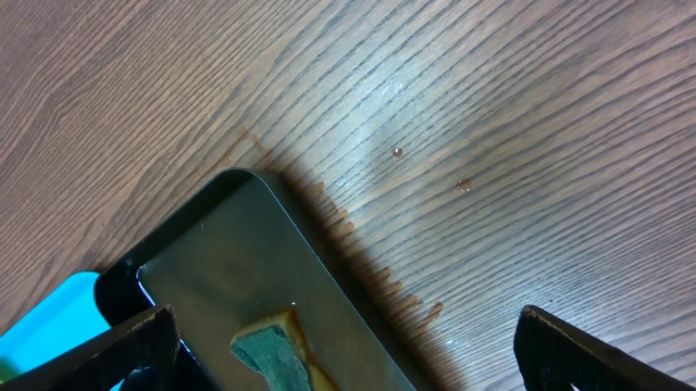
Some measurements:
- how far away is the narrow black tray at (218, 250) from the camera in this shot
Roughly is fine. Tell me briefly.
- It's 0.28 m away.
- How far into the scene is the spot at (522, 361), counting from the camera? Roughly is fine. Tell me briefly.
- Roughly 0.09 m.
- What's the distance to the spot at (390, 230) from the camera position? Roughly is fine. Tell me briefly.
- It's about 0.25 m away.
- If I drew a straight line from the spot at (390, 230) to the narrow black tray at (218, 250), how long would it be? Roughly is fine. Tell me briefly.
- That's roughly 0.14 m.
- What's the range from the camera to the spot at (168, 152)? Roughly is fine. Tell me briefly.
- Roughly 0.28 m from the viewpoint.
